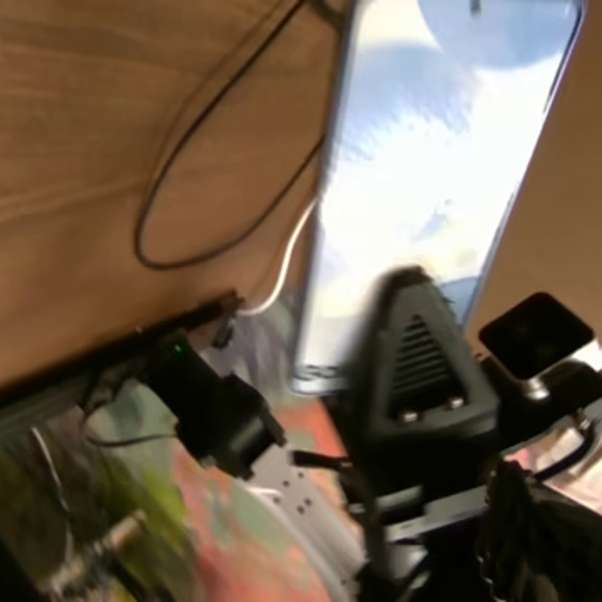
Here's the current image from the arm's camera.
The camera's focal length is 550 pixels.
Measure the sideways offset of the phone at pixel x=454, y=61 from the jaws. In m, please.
Maybe 0.066 m right.
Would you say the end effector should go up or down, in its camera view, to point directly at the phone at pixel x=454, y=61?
Up, toward the phone at pixel x=454, y=61.
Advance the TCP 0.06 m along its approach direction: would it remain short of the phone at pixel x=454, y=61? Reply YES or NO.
YES.
